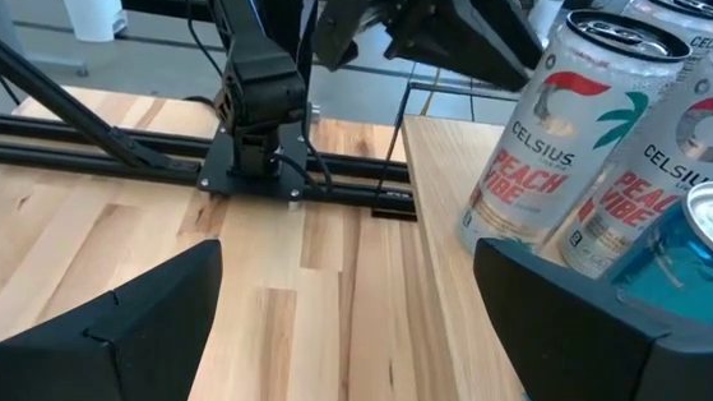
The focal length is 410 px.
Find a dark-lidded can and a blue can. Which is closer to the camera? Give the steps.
Dark-lidded can: pixel (611, 64), depth ≈ 18.3 cm
Blue can: pixel (667, 273), depth ≈ 14.3 cm
Comparison: 14.3 < 18.3
Closer to the camera: blue can
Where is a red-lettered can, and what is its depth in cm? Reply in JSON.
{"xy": [672, 160], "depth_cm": 21.5}
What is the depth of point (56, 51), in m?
2.27
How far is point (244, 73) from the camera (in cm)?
40.5
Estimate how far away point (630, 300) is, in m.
0.07
